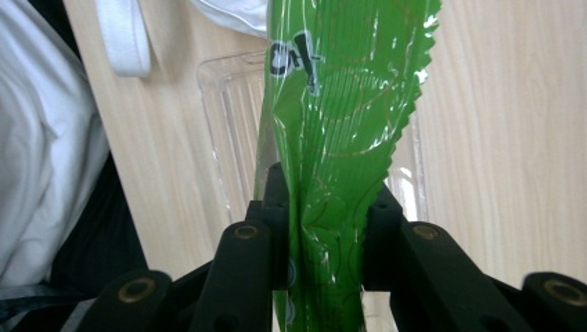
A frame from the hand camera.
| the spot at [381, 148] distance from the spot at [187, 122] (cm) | 25.6 |
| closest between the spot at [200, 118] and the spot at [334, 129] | spot at [334, 129] |
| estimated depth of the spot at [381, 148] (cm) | 7.3 |
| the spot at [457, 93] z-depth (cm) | 30.1 |
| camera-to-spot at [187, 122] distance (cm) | 29.3 |
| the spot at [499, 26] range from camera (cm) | 29.3 |
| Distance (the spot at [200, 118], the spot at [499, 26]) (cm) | 30.6 |
